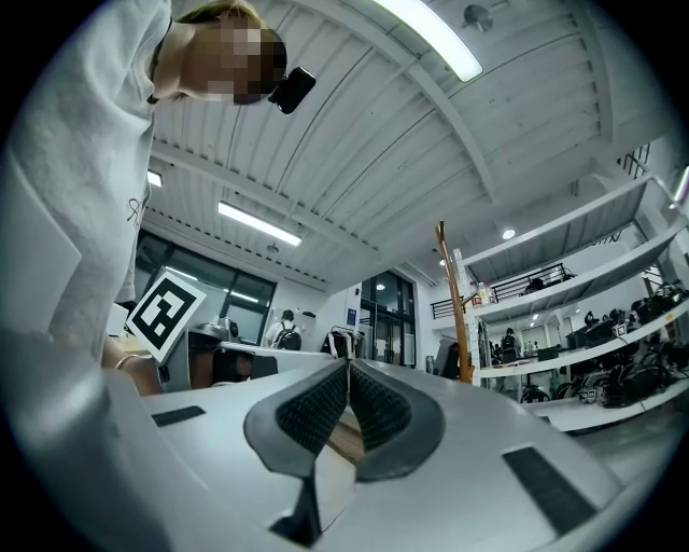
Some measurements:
<question>The coat rack seen at (457, 313) from the spot at (338, 344), distance?</question>
<answer>About 3.70 m, straight-line.</answer>
<question>Can you tell how far the spot at (252, 285) is from the camera?</question>
<answer>Around 3.52 m.</answer>
<question>Is the spot at (421, 319) or the coat rack seen at (457, 313) the nearer one?</question>
<answer>The coat rack seen at (457, 313), by the look of it.</answer>
<question>What is the distance between the camera and the spot at (310, 169)?</question>
<answer>The spot at (310, 169) sits about 1.66 m away.</answer>
<question>Tell me if the spot at (423, 232) is beyond 5 m from the camera.</question>
<answer>no</answer>
<question>What's the depth of the spot at (377, 216) in this frame?</question>
<answer>Its depth is about 2.17 m.</answer>
<question>what's the real distance the spot at (423, 232) to the spot at (310, 169)</question>
<answer>My estimate is 1.76 m.</answer>
<question>What's the spatial distance between the spot at (421, 319) and the spot at (445, 168)?</question>
<answer>It comes to 6.24 m.</answer>
